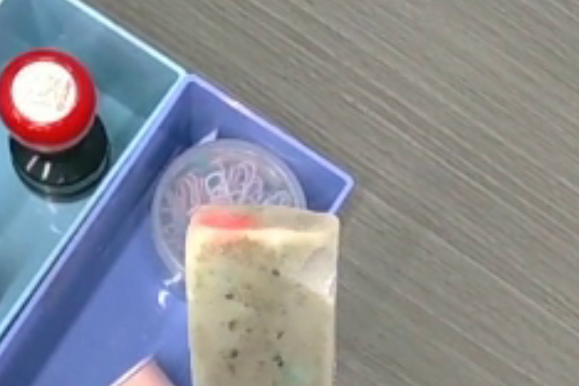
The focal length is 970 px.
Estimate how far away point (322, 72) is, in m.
0.448
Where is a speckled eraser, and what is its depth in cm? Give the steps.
Position in the image: (263, 313)
Opposite edges: (191, 373), (332, 373)
Size in pixels = 332 - 191 = 141 px
Physical size ≈ 1.9 cm
Depth = focal length × physical size / size in pixels = 970 × 1.9 / 141 = 13.1 cm
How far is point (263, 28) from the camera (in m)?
0.448
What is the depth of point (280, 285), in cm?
12.8
